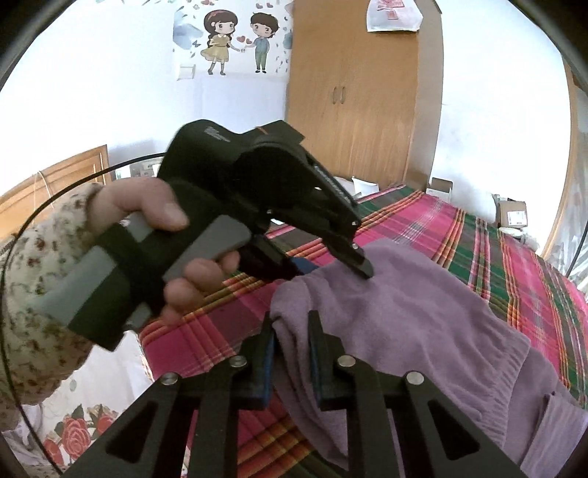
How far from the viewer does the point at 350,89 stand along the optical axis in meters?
0.86

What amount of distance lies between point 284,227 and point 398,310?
8.13 inches

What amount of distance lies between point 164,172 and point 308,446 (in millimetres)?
177

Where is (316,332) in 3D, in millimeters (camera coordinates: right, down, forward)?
(11, 34, 99)

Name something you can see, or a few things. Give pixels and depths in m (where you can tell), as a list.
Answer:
- white sheet (393,13)
- purple garment (422,313): 0.171 m

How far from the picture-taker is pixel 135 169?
0.76 metres

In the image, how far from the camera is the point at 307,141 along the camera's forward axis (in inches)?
47.21

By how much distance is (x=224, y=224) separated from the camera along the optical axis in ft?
0.38

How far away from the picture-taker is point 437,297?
190 mm

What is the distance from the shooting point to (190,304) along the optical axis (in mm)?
99

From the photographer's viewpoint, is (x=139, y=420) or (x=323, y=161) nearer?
(x=139, y=420)

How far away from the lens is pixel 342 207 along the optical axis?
0.13m

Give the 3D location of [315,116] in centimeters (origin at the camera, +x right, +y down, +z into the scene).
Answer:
(12.9, -79.2, 108.5)

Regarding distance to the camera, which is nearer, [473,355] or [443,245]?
[473,355]

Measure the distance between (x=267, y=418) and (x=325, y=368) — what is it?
0.08 meters

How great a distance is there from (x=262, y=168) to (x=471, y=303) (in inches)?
9.24

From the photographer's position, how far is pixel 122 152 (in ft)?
2.42
